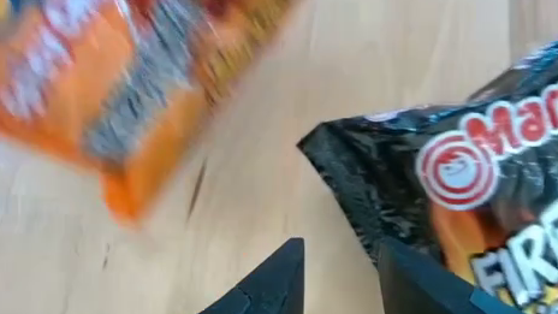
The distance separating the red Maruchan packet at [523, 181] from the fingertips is 0.06 m.
